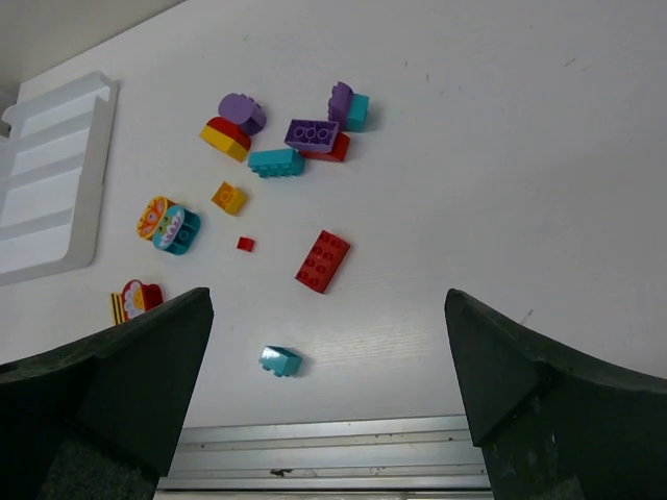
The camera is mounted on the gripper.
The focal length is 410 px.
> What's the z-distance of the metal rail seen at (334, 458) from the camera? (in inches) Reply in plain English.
From where the picture was taken, the metal rail seen at (334, 458) is about 16.3 inches away.
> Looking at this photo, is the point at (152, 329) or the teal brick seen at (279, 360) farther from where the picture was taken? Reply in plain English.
For the point at (152, 329) versus the teal brick seen at (279, 360), the deeper object is the teal brick seen at (279, 360).
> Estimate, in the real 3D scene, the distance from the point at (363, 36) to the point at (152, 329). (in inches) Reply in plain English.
The estimated distance from the point at (152, 329) to the point at (363, 36) is 20.8 inches.
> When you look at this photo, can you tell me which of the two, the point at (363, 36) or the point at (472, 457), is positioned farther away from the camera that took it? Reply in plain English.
In terms of distance to the camera, between the point at (363, 36) and the point at (472, 457) the larger belongs to the point at (363, 36).
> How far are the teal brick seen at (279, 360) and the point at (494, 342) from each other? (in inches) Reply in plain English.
The teal brick seen at (279, 360) and the point at (494, 342) sit about 13.8 inches from each other.
